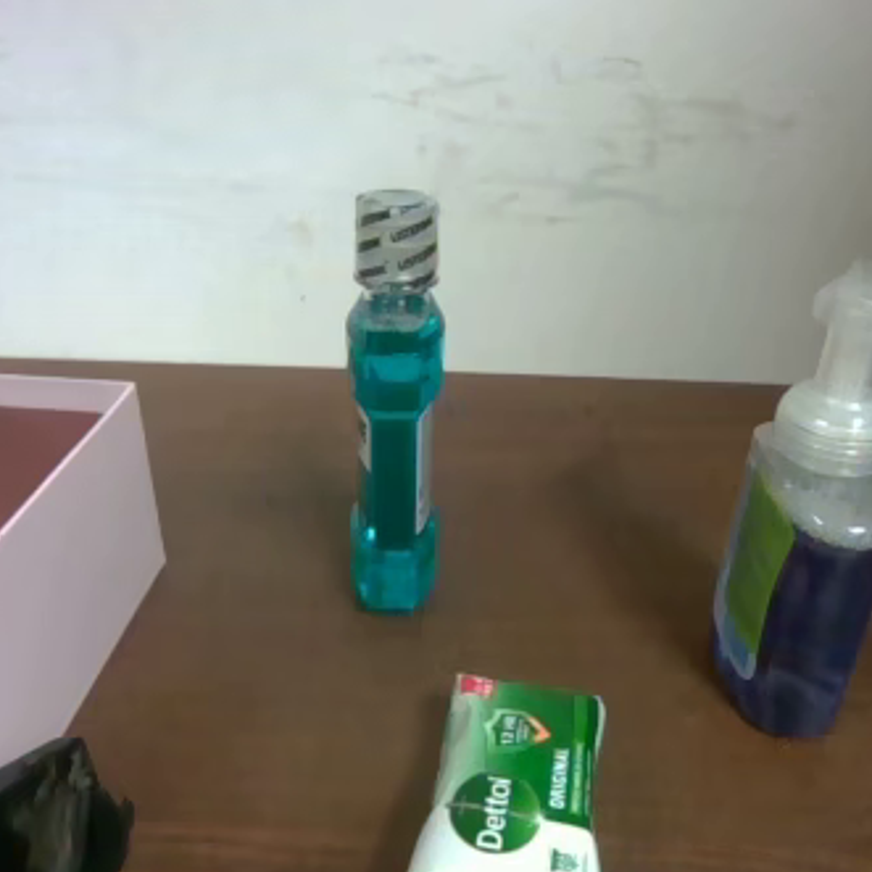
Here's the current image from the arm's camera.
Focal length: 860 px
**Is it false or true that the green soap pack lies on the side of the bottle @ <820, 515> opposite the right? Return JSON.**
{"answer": "true"}

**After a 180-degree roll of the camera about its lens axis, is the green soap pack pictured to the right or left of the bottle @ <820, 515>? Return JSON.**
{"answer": "right"}

